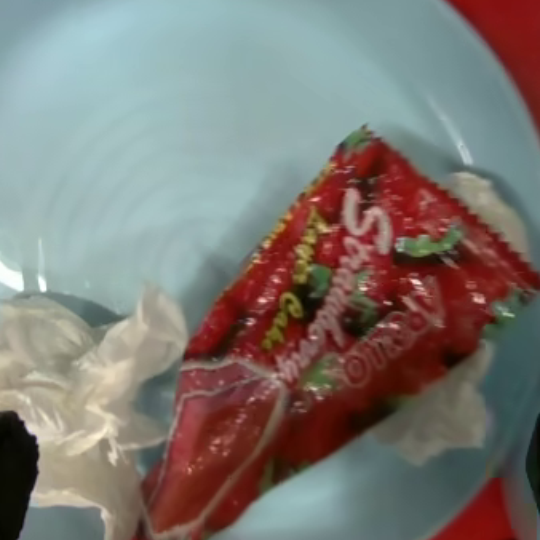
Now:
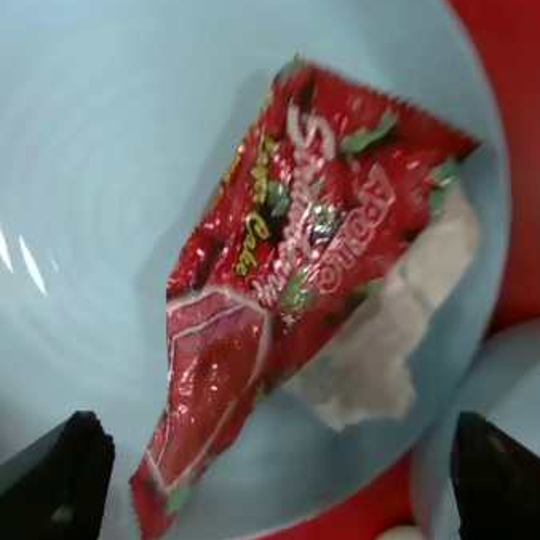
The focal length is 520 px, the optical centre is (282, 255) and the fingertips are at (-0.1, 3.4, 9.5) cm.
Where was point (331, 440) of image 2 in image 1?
[411, 476]
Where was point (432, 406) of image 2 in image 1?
[513, 422]
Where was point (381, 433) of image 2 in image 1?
[459, 464]
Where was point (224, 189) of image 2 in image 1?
[262, 256]
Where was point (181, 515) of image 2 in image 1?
out of view
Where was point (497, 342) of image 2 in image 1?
out of view
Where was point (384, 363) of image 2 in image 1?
[453, 395]
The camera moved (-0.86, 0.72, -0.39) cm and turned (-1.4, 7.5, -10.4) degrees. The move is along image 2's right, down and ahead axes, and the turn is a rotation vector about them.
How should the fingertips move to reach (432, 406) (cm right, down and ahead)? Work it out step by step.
Match in image 1: (513, 422)
Lens distortion: small
Corrected for the turn = (513, 422) rotated by (1.4, -7.5, 10.4) degrees = (404, 432)
Shift in x = 404 − 432 = -28 px
Pixels from centre = 404 − 282 = 122 px
Depth = (focal length × move right − pixels from centre × move ahead) ÷ shift = (520 × (-0.86) − 122 × (-0.39)) ÷ (-28) = (-447.2 − (-47.58)) ÷ (-28) = -399.62 ÷ (-28) = 14.3 cm
Right of the camera = (x − centre x) × depth ÷ focal length = (432 − 282) × 14.3 ÷ 520 = 4.1 cm
Down from the camera = (y − centre y) × depth ÷ focal length = (406 − 255) × 14.3 ÷ 520 = 4.2 cm
From the fingertips = (right, down, depth) − fingertips = (4.1, 4.2, 14.3) − (-0.1, 3.4, 9.5) = (4.2, 0.8, 4.8) cm
Is that point where the fingertips would close? no
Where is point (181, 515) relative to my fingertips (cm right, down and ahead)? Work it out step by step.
Match in image 1: out of view, so can't triangulate
Estimated depth ≈ 15.2 cm
Right of the camera = (x − centre x) × depth ÷ focal length = (181 − 282) × 15.2 ÷ 520 = -3.0 cm
Down from the camera = (y − centre y) × depth ÷ focal length = (515 − 255) × 15.2 ÷ 520 = 7.6 cm
From the fingertips = (right, down, depth) − fingertips = (-3.0, 7.6, 15.2) − (-0.1, 3.4, 9.5) = (-2.9, 4.2, 5.7) cm
Is that point where the fingertips would close? no
